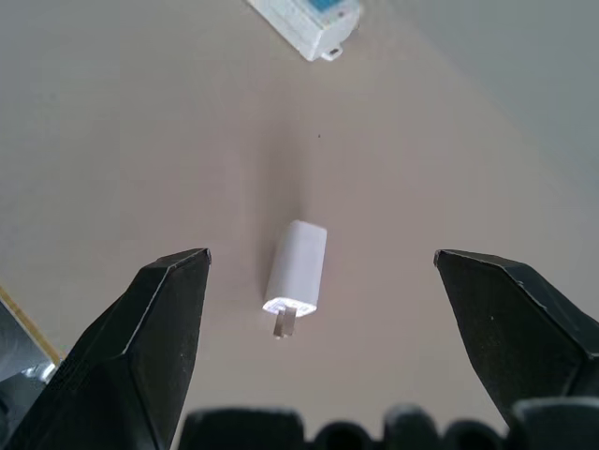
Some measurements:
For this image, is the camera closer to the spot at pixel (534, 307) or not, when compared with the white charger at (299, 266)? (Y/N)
Y
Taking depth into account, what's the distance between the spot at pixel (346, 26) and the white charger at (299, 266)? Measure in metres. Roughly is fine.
It's about 0.23 m.
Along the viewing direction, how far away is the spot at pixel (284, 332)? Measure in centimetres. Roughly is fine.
About 21 cm from the camera.
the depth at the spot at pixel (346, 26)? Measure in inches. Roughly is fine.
The spot at pixel (346, 26) sits about 13 in away.
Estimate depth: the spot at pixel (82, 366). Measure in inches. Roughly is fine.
It's about 2 in away.
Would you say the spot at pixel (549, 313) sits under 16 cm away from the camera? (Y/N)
Y
